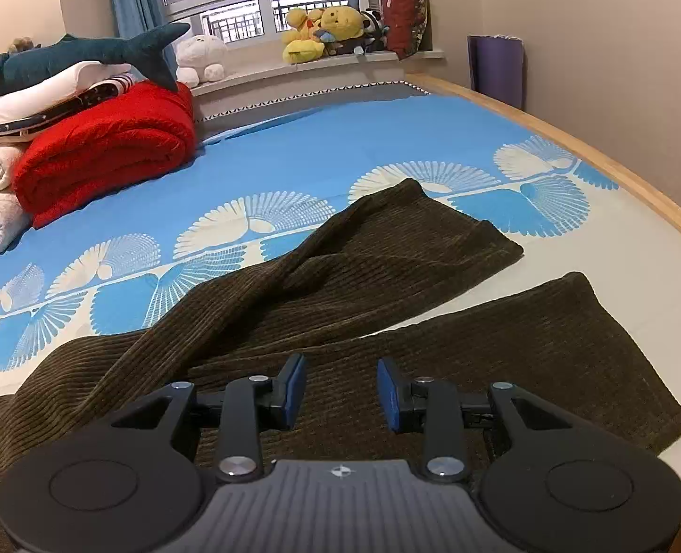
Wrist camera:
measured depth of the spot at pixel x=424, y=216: 516 millimetres.
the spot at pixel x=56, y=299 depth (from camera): 502 millimetres.
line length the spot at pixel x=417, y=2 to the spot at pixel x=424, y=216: 1151 millimetres.
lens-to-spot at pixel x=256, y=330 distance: 377 millimetres.
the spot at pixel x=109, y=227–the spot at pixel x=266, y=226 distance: 420 millimetres.
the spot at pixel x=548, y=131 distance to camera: 667 millimetres.
